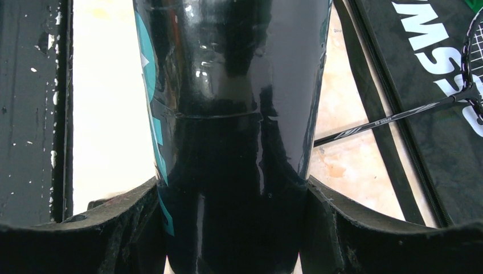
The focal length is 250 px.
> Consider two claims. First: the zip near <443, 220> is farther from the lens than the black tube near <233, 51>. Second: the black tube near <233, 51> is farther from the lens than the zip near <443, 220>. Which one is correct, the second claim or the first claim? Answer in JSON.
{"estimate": "the first claim"}
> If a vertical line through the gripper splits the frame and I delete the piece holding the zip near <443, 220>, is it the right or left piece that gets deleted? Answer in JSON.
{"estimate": "right"}
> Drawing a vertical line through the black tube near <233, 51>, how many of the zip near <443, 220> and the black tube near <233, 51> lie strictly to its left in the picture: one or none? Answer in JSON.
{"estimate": "none"}
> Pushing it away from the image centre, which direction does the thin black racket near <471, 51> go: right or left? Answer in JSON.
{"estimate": "right"}
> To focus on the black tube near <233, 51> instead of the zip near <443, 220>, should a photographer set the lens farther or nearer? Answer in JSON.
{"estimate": "nearer"}
